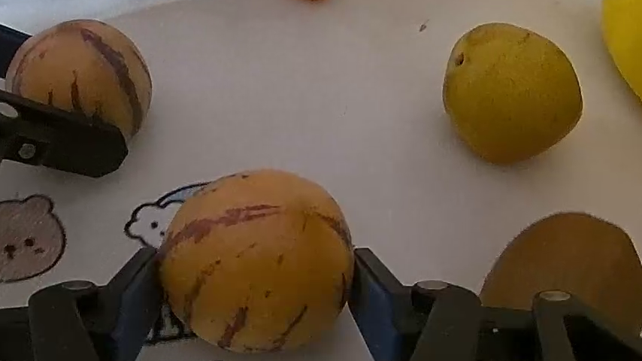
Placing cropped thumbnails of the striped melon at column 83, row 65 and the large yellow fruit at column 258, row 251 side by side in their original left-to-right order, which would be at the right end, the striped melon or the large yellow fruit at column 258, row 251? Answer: the large yellow fruit
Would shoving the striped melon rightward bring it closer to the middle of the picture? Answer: yes
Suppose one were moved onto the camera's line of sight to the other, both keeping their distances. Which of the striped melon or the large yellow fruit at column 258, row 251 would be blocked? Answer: the striped melon
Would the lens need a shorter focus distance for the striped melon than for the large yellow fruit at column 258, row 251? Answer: no
